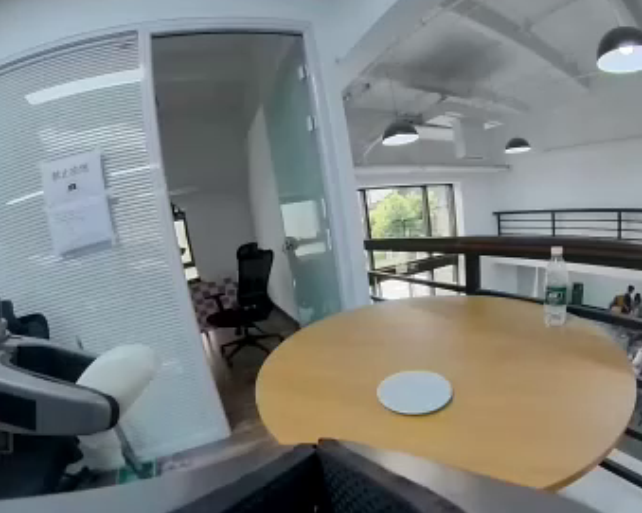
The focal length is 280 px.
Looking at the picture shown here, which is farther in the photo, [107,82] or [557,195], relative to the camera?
[557,195]

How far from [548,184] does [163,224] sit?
766.4 cm

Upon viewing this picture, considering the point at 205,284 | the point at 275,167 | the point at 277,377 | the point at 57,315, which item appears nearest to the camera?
the point at 277,377

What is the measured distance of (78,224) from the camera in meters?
1.16

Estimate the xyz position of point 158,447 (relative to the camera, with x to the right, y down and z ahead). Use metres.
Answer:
(-0.967, 1.090, 1.302)

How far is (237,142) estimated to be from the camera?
4518mm

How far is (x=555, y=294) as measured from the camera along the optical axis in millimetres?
679

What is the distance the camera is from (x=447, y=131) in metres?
4.87

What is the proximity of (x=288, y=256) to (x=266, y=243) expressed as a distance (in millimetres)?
1801

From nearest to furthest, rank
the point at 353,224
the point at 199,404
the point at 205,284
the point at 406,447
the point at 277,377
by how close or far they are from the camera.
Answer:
the point at 406,447 → the point at 277,377 → the point at 199,404 → the point at 353,224 → the point at 205,284

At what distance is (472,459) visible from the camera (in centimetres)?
33.1

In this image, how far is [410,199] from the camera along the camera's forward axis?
21.452 ft

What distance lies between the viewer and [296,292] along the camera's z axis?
2598 millimetres

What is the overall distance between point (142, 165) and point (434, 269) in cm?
645.9

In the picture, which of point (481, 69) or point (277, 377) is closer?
point (277, 377)

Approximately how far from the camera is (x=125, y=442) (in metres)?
1.13

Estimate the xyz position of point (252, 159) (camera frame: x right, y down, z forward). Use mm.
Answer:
(-1014, -1462, 4187)

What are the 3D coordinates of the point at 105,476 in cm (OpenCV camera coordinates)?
(-129.0, 124.3, 113.0)

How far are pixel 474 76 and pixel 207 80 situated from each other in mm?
4522

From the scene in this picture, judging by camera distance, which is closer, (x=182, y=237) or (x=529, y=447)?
(x=529, y=447)

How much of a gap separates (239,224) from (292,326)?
83.95 inches

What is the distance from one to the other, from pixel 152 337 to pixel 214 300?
1611 millimetres

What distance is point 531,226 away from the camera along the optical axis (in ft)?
20.39
